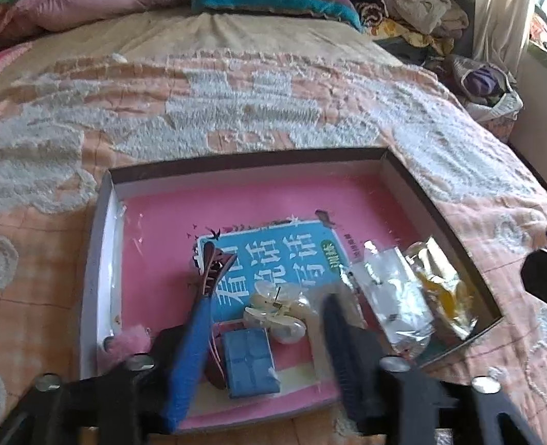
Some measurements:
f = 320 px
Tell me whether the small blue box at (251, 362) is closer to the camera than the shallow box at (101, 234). yep
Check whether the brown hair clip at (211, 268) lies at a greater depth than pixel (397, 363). yep
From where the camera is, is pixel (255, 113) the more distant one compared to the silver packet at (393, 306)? yep
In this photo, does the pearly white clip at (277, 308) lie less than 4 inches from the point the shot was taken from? nope
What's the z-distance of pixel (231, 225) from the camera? around 11.1 inches
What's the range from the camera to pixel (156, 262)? around 9.7 inches
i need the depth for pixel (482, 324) around 8.2 inches
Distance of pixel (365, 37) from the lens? around 34.3 inches
